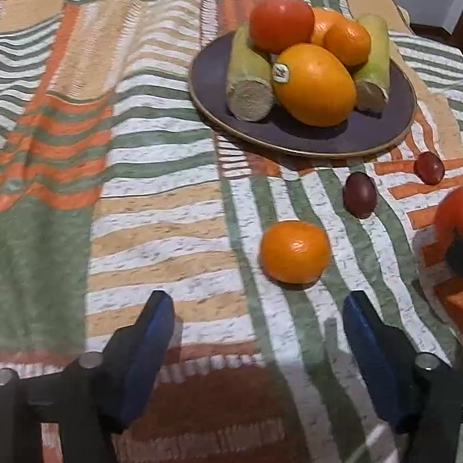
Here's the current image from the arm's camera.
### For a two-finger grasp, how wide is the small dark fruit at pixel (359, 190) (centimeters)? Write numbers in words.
two centimetres

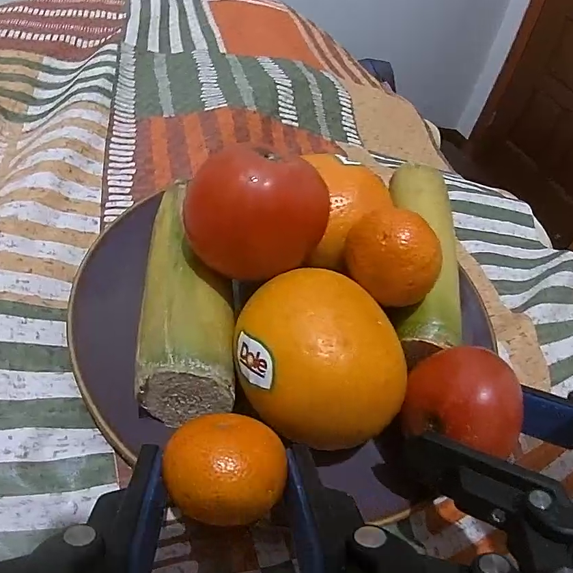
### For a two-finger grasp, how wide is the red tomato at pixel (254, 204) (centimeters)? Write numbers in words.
five centimetres

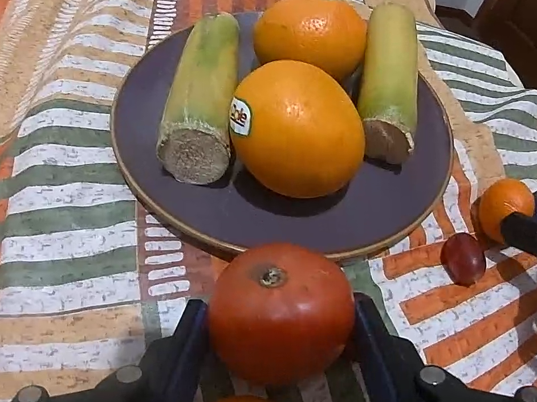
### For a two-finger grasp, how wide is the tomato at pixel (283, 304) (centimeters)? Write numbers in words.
four centimetres

